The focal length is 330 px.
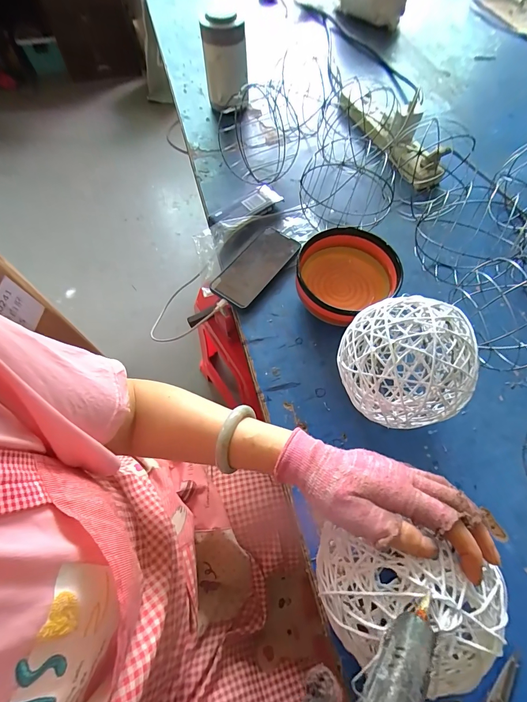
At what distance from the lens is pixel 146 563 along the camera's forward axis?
35.7 cm

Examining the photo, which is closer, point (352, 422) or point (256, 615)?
point (352, 422)

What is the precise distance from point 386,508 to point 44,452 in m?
0.263

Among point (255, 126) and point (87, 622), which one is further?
point (255, 126)

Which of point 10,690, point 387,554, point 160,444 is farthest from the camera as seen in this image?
point 160,444

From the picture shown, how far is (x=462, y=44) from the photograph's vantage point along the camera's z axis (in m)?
1.087

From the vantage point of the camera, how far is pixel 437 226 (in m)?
0.591

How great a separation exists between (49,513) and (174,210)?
174.6cm

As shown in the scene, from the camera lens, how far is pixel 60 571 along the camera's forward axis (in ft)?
0.653

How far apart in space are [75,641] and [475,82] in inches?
58.18

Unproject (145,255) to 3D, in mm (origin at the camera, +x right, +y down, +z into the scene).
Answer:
(-589, -479, 1652)

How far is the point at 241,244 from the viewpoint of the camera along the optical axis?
0.593m

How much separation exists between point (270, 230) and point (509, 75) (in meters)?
1.057

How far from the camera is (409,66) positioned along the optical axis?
3.431ft

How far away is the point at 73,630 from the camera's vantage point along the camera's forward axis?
0.197m

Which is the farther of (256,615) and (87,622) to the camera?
(256,615)

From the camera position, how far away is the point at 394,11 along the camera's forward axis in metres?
1.252

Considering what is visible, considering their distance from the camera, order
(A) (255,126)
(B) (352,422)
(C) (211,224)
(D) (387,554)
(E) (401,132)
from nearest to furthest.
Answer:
(D) (387,554) → (B) (352,422) → (C) (211,224) → (E) (401,132) → (A) (255,126)

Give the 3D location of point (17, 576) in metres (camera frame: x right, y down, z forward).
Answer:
(-0.134, 0.123, 0.180)

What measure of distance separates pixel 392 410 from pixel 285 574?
1.208ft

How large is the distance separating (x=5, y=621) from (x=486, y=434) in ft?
1.709

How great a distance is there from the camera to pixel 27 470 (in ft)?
0.707

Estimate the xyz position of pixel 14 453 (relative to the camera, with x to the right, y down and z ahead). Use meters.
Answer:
(-0.157, 0.065, 0.209)
